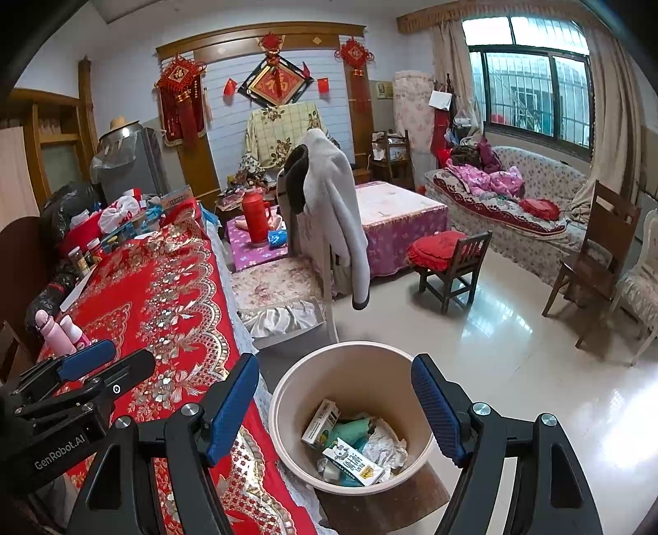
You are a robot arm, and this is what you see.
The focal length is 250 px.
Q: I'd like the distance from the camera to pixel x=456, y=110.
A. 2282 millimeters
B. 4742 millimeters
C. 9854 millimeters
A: A.
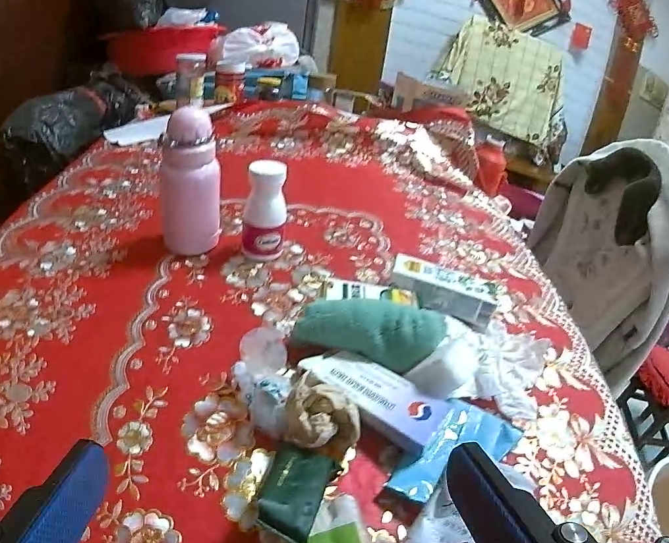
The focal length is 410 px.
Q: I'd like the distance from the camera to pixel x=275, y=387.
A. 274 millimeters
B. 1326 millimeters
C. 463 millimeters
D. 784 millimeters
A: A.
